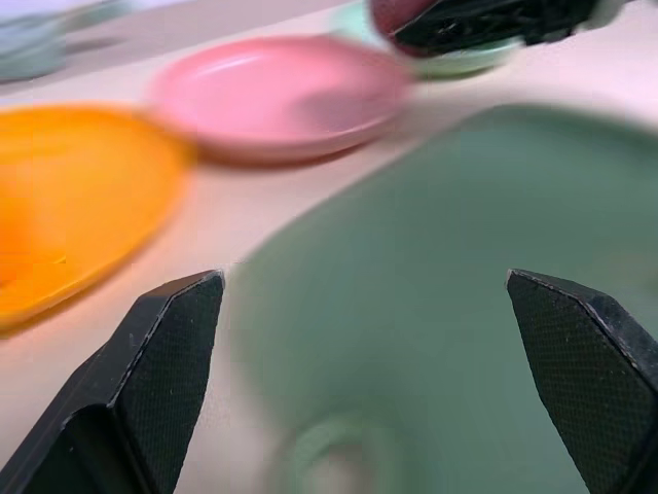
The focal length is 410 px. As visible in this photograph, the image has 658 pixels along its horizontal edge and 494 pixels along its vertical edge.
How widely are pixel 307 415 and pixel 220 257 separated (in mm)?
93

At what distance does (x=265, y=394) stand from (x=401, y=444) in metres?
0.051

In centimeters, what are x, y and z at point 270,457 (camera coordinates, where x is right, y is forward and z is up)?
(-1.9, 13.2, -6.9)

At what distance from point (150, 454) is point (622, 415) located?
7.4cm

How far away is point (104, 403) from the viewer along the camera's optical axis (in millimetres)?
55

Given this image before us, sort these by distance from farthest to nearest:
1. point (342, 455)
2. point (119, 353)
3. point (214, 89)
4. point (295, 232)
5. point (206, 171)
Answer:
point (214, 89) → point (206, 171) → point (295, 232) → point (342, 455) → point (119, 353)

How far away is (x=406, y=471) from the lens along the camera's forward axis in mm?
126

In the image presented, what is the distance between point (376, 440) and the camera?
5.28 inches

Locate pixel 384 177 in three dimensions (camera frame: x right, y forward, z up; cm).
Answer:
(3.3, 24.8, 4.3)

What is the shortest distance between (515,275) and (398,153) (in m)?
0.181

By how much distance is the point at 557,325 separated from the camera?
8.0cm

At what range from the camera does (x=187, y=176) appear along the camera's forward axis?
25.3cm

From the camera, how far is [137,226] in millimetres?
209

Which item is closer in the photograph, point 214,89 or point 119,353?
point 119,353

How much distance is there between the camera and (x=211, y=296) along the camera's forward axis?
0.303 ft

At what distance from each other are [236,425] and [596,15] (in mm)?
261

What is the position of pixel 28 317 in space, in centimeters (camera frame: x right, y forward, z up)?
(-12.9, 17.1, -3.0)

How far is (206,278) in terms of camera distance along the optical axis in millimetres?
91

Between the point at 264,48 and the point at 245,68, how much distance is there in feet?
0.090

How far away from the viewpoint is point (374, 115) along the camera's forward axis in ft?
0.979

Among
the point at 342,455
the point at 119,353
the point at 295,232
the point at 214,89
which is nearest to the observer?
the point at 119,353

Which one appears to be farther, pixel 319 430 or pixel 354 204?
pixel 354 204
